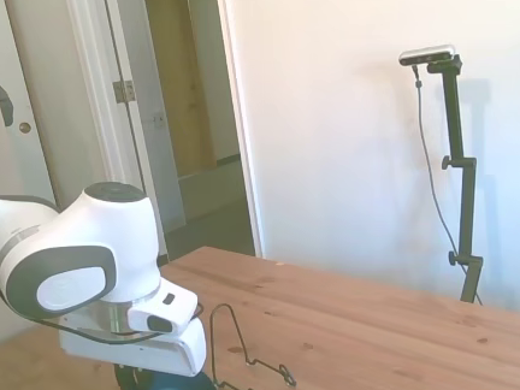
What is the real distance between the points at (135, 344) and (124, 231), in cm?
17.6
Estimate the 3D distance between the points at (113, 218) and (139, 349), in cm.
20.1
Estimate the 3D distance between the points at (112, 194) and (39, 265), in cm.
10.6
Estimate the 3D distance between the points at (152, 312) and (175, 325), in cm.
3.2
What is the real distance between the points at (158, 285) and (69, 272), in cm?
13.2
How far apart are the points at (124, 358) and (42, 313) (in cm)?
17.2
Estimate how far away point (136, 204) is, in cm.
55.0
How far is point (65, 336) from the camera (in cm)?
64.2
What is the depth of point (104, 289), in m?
0.531
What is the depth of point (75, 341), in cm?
64.3
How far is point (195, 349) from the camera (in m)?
0.607
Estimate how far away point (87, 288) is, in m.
0.515
